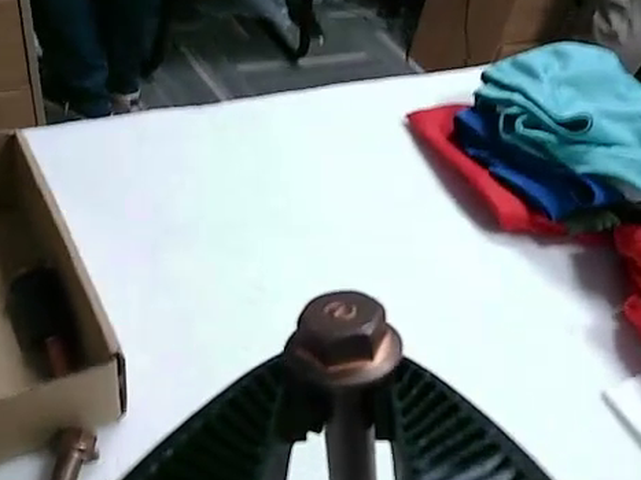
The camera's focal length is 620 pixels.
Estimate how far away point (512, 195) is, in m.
0.45
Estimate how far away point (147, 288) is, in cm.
33.7
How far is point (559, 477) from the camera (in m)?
0.32
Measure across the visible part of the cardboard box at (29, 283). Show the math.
Physical size ≈ 14.6 cm
Edges: (29, 150), (29, 450)
Apparent size = 450 - 150 = 300 px
